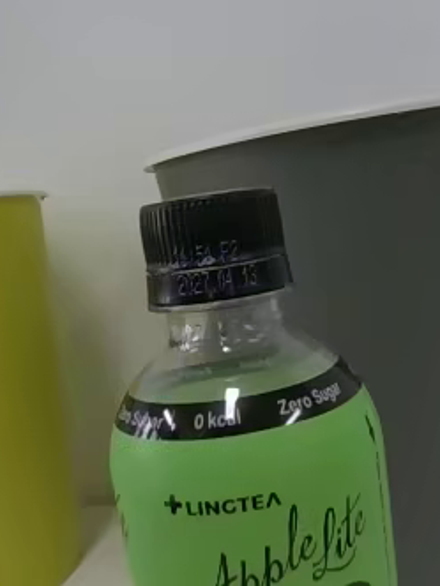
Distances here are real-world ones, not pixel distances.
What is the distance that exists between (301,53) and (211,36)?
56 mm

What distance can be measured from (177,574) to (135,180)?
0.36 metres

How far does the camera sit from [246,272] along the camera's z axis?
5.49 inches

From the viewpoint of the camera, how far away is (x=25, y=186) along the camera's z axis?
487 millimetres

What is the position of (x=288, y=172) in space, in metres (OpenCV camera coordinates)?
(0.025, -0.042, 0.253)

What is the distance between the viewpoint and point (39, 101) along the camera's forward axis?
0.47 metres

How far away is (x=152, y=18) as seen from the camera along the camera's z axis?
0.45 m

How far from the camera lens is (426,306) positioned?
0.842 ft

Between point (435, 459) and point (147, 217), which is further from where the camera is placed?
point (435, 459)

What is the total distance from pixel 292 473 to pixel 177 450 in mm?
23

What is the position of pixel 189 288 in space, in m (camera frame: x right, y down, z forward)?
(-0.006, -0.001, 0.140)

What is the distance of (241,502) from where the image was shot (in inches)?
5.04

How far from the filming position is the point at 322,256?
0.26m

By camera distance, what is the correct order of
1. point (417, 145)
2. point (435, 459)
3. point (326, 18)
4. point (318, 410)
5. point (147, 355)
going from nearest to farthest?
1. point (318, 410)
2. point (417, 145)
3. point (435, 459)
4. point (326, 18)
5. point (147, 355)

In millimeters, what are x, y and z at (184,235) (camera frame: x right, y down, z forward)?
(-7, -11, 139)

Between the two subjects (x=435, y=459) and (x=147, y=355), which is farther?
(x=147, y=355)

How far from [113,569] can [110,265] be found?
0.659 ft

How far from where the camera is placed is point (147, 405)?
0.463 feet

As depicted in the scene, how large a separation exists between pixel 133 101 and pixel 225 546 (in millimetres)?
374

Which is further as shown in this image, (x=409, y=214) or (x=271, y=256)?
(x=409, y=214)

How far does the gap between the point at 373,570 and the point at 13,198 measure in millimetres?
290

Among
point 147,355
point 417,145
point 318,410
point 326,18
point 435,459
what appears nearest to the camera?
point 318,410

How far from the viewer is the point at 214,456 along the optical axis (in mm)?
129
